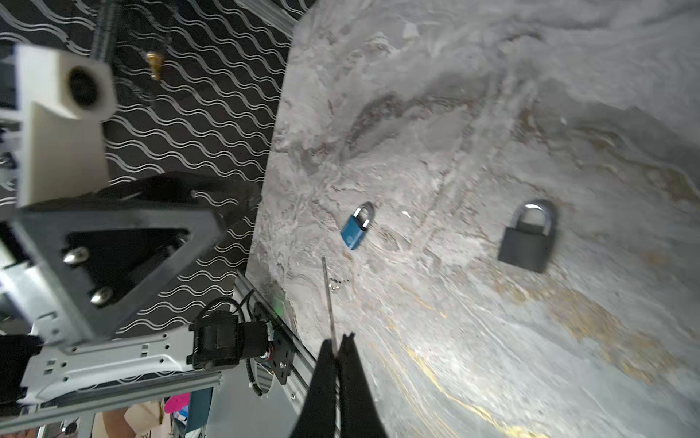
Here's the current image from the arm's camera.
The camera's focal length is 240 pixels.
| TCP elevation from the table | 183mm |
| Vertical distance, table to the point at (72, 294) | 269mm |
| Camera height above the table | 248mm |
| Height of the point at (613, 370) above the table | 0mm |
